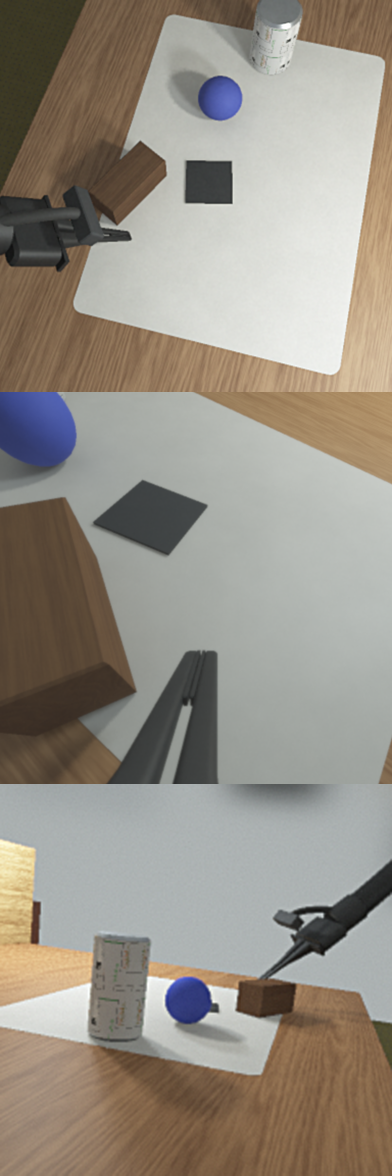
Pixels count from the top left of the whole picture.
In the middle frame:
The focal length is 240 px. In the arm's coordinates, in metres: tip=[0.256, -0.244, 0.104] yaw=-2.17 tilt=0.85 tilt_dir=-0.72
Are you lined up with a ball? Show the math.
Ball: at (24, 419)
Where the gripper would land if it went straight down: (200, 676)
Offset right in the image ~ -0.143 m
Offset up in the image ~ 0.171 m
Image right, in the arm's axes = (cos(yaw), sin(yaw)) = (cos(-2.17), sin(-2.17)) = (-0.564, -0.826)
Image up, in the arm's axes = (-sin(yaw), cos(yaw)) = (0.826, -0.564)
Move = offset right * image right + offset up * image up = -0.143 * (-0.564, -0.826) + 0.171 * (0.826, -0.564) = (0.222, 0.022) m
New position = tip + move = (0.256, -0.244) + (0.222, 0.022) = (0.478, -0.222) m
Distance to move = sqrt(0.222**2 + 0.022**2) = 0.223 m
Lined up (within 0.02 m)? 0.223 >= 0.02, so no
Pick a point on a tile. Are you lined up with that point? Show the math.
Tile: at (151, 516)
Where the gripper would land if it went straight down: (200, 676)
Offset right in the image ~ -0.050 m
Offset up in the image ~ 0.132 m
Image right, in the arm's axes = (cos(yaw), sin(yaw)) = (cos(-2.17), sin(-2.17)) = (-0.564, -0.826)
Image up, in the arm's axes = (-sin(yaw), cos(yaw)) = (0.826, -0.564)
Move = offset right * image right + offset up * image up = -0.050 * (-0.564, -0.826) + 0.132 * (0.826, -0.564) = (0.137, -0.033) m
New position = tip + move = (0.256, -0.244) + (0.137, -0.033) = (0.393, -0.277) m
Distance to move = sqrt(0.137**2 + (-0.033)**2) = 0.141 m
Lined up (within 0.02 m)? 0.141 >= 0.02, so no
